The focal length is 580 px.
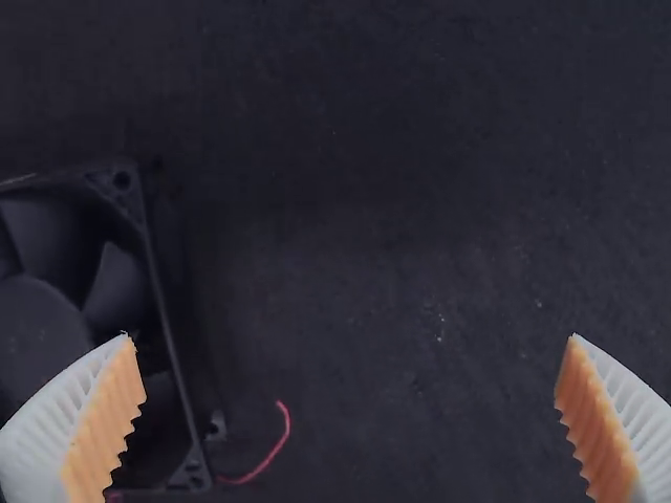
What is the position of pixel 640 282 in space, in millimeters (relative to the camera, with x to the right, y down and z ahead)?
(99, 6, 169)

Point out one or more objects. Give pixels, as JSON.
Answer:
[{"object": "thin red wire", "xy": [287, 428]}]

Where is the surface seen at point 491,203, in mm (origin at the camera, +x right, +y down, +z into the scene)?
(43, -17, 162)

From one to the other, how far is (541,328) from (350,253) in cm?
6.5

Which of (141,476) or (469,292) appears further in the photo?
(469,292)

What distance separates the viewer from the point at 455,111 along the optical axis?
155mm

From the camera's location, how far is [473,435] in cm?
18.0

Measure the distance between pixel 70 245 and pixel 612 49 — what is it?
0.552 ft

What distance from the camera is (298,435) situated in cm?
17.9

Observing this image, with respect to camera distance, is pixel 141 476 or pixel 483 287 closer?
pixel 141 476

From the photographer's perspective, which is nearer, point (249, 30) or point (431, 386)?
point (249, 30)

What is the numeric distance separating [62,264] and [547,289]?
5.55 inches

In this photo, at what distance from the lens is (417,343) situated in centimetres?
17.2

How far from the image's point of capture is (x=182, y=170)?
0.158 meters

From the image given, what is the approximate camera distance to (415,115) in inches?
6.12

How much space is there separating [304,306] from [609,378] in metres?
0.092

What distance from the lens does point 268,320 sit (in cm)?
16.9

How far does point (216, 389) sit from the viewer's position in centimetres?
17.4
